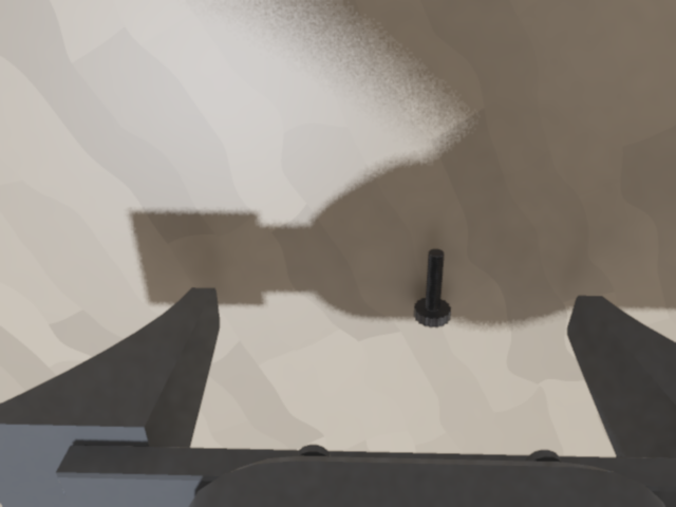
the bolt near <432, 304> camera range = 134mm
the spot at pixel <262, 165> distance from viewpoint = 121mm
distance between the bolt near <432, 304> and the spot at pixel <320, 211> = 37mm
camera depth of the spot at pixel <402, 146> = 118mm
